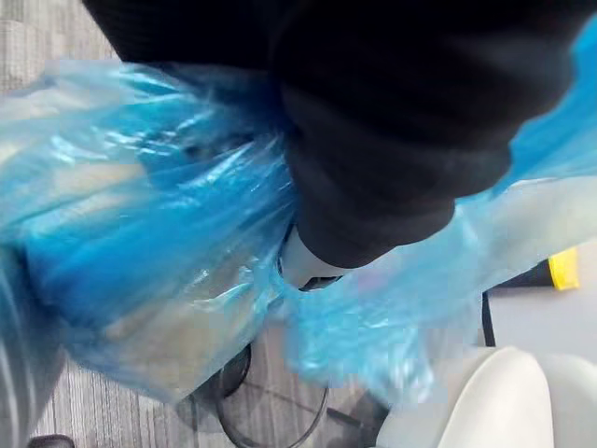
Question: What is the distance between the camera and the spot at pixel x=348, y=395? Reply in plain English.
Answer: The spot at pixel x=348, y=395 sits about 35.0 inches away.

Question: Distance between the spot at pixel x=322, y=218 and the spot at pixel x=47, y=149 please
Reply in plain English.
Answer: Close to 3.9 inches.

Question: Find the depth of the spot at pixel x=116, y=415. Reply in plain English.
Answer: 20.4 inches, roughly.

Question: Checking: how far is the spot at pixel x=413, y=203 from the spot at pixel x=348, y=395? Reply in plain English.
Answer: Close to 38.6 inches.

Question: If I drew a straight line from the spot at pixel x=354, y=250 to the spot at pixel x=116, y=415, how long would it be? Reply in plain English.
Answer: My estimate is 25.9 inches.

Question: What's the distance to the spot at pixel x=322, y=218 from the camera position? Reply in plain English.
Answer: About 2.9 inches from the camera.

